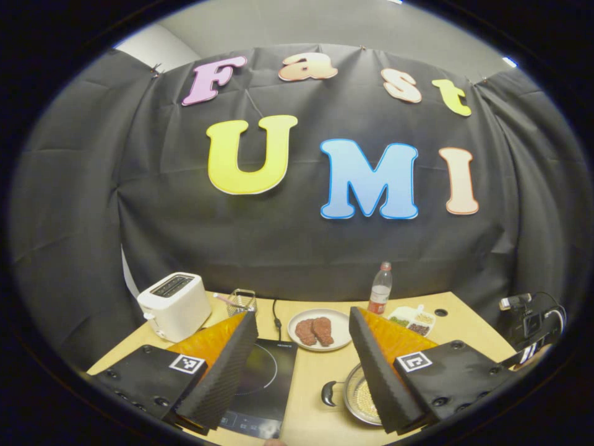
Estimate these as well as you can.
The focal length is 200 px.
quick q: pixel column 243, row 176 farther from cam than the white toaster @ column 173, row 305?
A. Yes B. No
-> A. Yes
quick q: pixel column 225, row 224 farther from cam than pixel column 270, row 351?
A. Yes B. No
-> A. Yes
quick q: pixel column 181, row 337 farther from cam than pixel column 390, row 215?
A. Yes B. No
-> B. No
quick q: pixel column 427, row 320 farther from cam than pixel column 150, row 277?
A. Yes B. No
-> B. No
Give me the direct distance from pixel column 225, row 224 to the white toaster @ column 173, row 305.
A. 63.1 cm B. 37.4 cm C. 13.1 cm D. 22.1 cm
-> B. 37.4 cm
